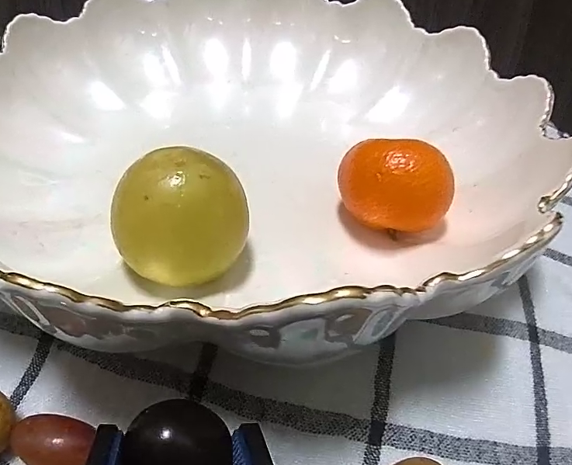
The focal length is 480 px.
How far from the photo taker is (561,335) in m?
0.17

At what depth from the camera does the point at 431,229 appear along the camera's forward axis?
19.1cm

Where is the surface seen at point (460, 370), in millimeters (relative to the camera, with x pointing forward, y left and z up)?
(158, -64, -46)

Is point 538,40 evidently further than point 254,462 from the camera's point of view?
Yes

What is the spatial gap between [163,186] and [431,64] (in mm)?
184

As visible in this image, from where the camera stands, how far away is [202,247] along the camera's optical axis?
149 millimetres

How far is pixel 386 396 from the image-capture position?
5.84 inches

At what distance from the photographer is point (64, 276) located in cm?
16.0

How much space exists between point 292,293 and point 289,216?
0.04 m

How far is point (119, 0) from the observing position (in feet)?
0.89

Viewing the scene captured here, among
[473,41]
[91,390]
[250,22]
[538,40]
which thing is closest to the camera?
[91,390]

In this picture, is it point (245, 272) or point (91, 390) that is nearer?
point (91, 390)

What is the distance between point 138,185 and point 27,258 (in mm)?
54

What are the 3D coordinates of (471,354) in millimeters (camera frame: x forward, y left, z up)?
(163, -70, -41)

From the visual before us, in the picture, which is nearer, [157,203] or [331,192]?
[157,203]

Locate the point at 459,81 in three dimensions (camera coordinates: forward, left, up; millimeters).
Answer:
(239, -96, 83)

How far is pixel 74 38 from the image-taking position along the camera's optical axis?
253mm

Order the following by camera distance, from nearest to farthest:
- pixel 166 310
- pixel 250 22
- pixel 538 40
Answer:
pixel 166 310 < pixel 250 22 < pixel 538 40

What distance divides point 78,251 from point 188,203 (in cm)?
6.0

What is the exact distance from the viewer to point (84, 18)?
258mm

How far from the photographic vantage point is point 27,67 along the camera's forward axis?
8.96 inches

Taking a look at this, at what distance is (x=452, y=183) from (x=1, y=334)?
18.0 centimetres

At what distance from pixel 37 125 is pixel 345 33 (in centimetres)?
19.1
